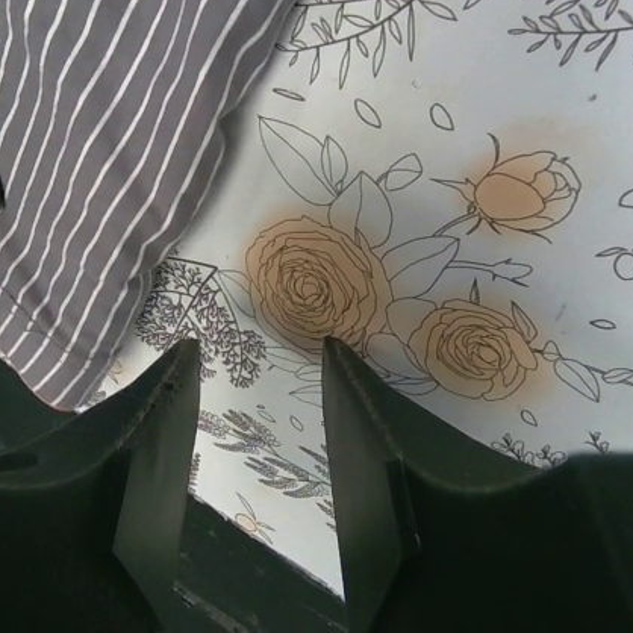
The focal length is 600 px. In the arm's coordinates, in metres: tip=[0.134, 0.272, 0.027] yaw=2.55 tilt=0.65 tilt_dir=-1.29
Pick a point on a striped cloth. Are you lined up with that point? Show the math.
Striped cloth: at (108, 28)
Spot straight below the gripper: (288, 324)
Gap right in the picture ≈ -0.040 m
Gap up in the picture ≈ 0.074 m
Picture right, in the arm's axes = (cos(yaw), sin(yaw)) = (cos(2.55), sin(2.55)) = (-0.830, 0.558)
Picture up, in the arm's axes = (-sin(yaw), cos(yaw)) = (-0.558, -0.830)
Move = gap right × picture right + gap up × picture up = -0.040 × (-0.830, 0.558) + 0.074 × (-0.558, -0.830) = (-0.008, -0.084) m
New position = tip + move = (0.134, 0.272) + (-0.008, -0.084) = (0.126, 0.188) m
Distance to move = √((-0.008)² + (-0.084)²) = 0.084 m
Lined up (within 0.02 m)? 0.084 ≥ 0.02, so no
